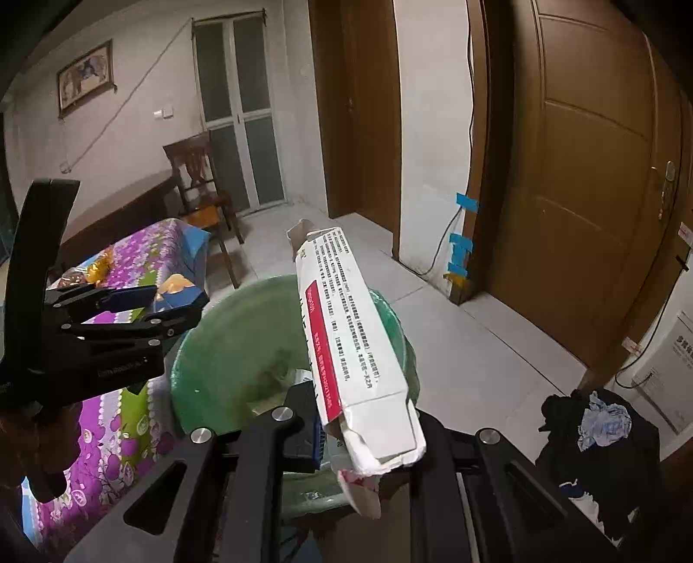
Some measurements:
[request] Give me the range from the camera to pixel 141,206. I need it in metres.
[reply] 1.011m
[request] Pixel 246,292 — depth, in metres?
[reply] 0.331m
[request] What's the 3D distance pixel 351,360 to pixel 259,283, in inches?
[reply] 11.2in
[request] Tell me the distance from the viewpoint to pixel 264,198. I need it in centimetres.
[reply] 254.0cm
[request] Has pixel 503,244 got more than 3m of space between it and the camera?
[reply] no
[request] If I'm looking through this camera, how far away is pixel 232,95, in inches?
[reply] 68.7in
